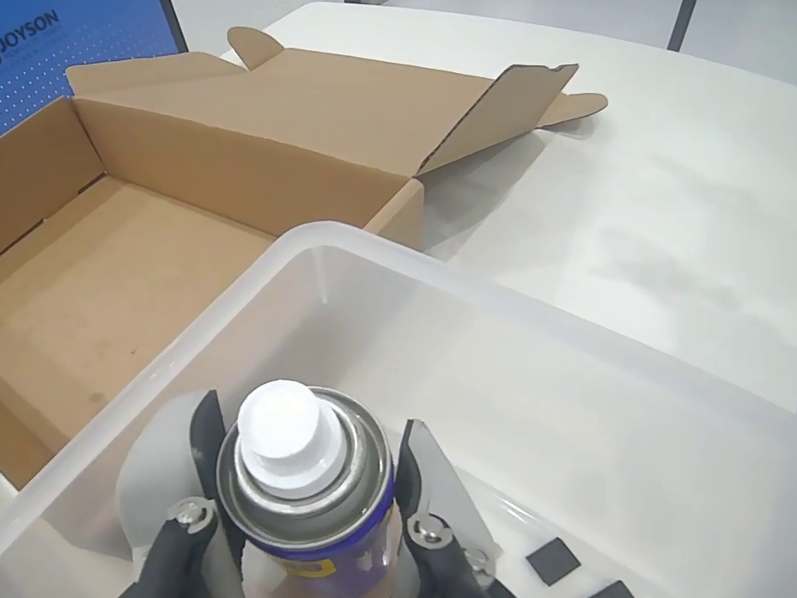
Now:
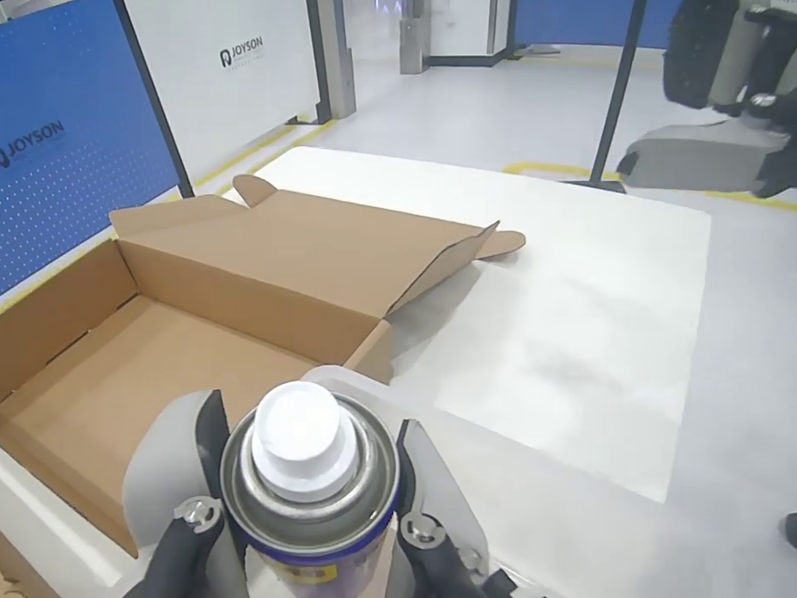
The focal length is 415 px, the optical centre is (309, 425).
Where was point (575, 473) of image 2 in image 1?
[740, 398]
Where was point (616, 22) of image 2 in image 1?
out of view
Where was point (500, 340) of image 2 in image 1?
[568, 230]
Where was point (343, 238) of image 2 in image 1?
[364, 97]
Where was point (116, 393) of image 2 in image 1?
[71, 295]
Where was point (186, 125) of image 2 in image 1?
[195, 13]
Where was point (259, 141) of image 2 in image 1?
hidden
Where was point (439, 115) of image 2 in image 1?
[486, 4]
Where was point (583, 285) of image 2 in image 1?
[679, 166]
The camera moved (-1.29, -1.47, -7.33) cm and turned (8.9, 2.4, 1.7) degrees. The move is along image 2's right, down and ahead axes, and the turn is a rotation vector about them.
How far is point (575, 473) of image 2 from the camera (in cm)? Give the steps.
Match in image 1: (740, 398)
Lens distortion: too large to triangulate
Estimated depth: about 16.8 cm
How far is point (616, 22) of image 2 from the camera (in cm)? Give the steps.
Match in image 1: out of view, so can't triangulate
Estimated depth: about 304.0 cm
